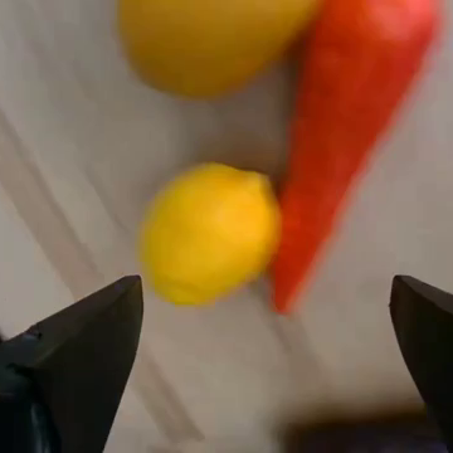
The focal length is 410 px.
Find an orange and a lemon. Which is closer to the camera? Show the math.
Orange: at (204, 40), depth ≈ 12.5 cm
Lemon: at (208, 233), depth ≈ 16.7 cm
Comparison: 12.5 < 16.7
Answer: orange
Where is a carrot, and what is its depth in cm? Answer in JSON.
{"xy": [349, 126], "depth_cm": 15.1}
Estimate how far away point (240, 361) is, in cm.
26.0
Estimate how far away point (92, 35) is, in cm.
16.9
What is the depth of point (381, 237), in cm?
19.2
